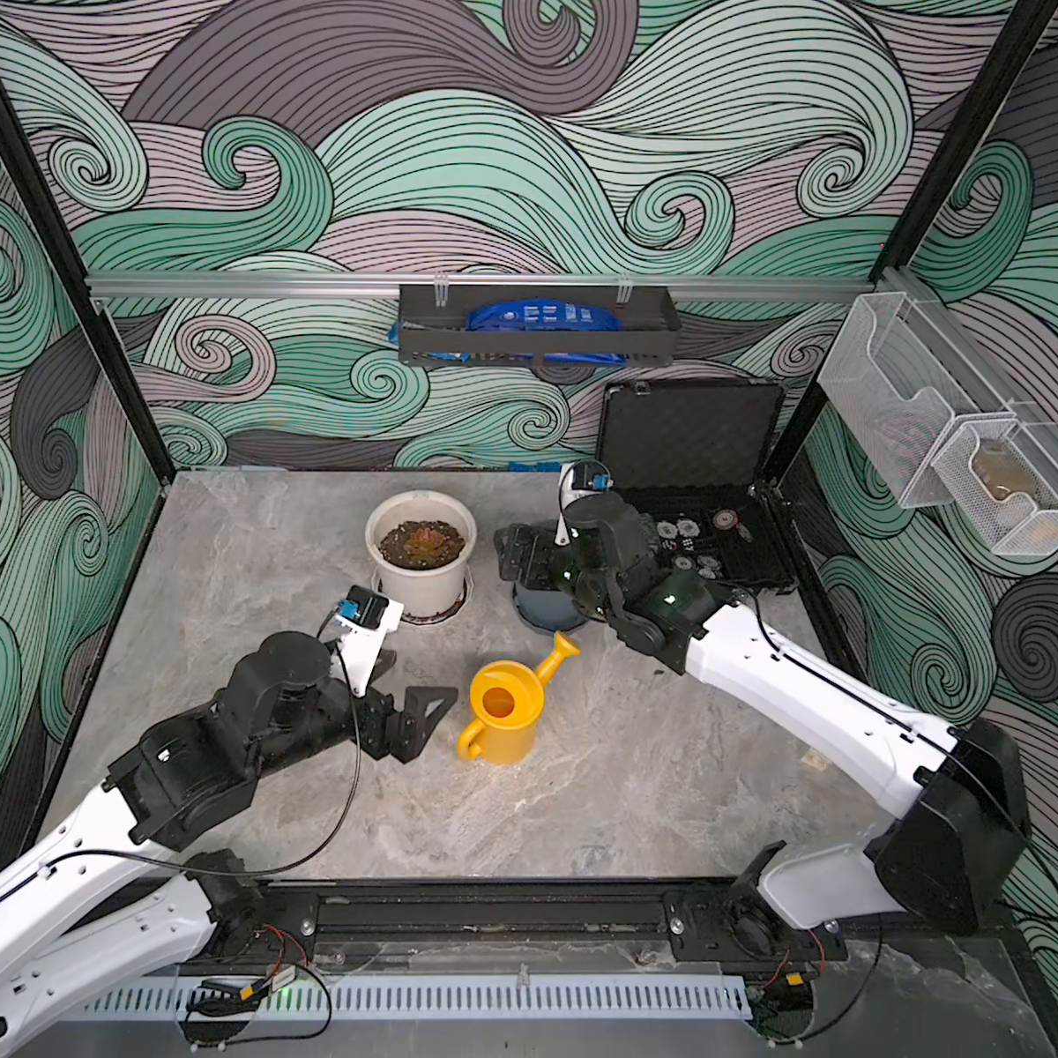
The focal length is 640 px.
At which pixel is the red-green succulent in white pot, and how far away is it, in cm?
(414, 544), 97.9 cm
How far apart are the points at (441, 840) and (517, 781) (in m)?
0.125
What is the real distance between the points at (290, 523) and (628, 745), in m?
0.671
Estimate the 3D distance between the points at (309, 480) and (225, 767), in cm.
79.2
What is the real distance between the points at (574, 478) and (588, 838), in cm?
46.8
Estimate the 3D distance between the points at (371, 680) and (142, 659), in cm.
54.4
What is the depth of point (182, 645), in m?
0.991
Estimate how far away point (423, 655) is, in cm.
97.7
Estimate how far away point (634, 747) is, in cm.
89.2
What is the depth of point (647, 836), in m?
0.819
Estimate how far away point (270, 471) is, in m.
1.248
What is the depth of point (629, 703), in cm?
93.3
